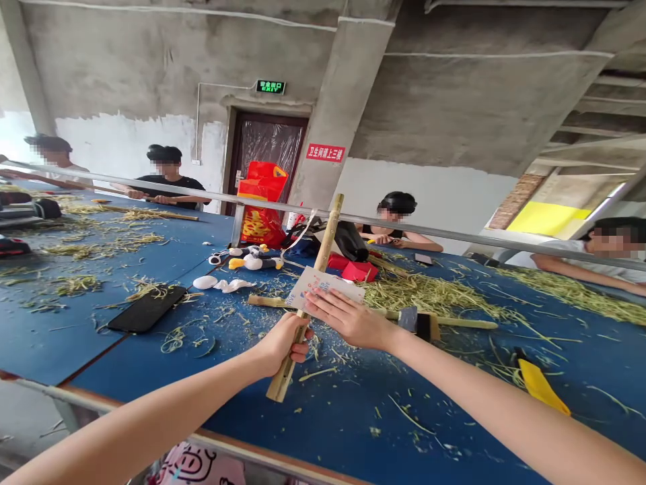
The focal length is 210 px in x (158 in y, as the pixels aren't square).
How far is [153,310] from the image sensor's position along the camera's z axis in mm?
373

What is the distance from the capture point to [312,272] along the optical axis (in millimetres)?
454

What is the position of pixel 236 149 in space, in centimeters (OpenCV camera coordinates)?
(-114.5, -164.8, 263.8)

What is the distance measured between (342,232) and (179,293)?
0.57 metres

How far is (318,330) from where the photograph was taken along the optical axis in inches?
18.26

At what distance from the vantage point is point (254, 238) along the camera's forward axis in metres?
0.85

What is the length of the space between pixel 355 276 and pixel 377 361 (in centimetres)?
31.5

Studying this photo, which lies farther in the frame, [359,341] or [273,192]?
[273,192]

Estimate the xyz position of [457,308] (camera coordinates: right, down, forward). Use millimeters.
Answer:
(396, 268, 750)

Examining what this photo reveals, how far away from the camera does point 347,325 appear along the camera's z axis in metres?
0.38

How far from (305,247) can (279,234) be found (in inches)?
5.20

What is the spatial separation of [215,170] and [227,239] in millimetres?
2457

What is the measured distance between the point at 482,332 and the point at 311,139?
2.54m

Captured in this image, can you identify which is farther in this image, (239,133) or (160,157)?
(239,133)

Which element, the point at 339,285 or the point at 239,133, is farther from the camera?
the point at 239,133

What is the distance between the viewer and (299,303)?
395 millimetres

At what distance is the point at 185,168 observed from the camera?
2.67m

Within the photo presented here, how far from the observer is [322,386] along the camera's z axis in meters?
0.34

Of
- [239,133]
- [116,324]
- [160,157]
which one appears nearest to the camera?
[116,324]

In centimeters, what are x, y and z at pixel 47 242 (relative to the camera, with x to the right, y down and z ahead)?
(-88.6, 0.1, 51.9)

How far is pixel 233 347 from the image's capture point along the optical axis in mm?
359

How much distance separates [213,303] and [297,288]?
0.714ft

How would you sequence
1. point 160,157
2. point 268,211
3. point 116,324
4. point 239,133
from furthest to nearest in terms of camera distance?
point 239,133
point 160,157
point 268,211
point 116,324
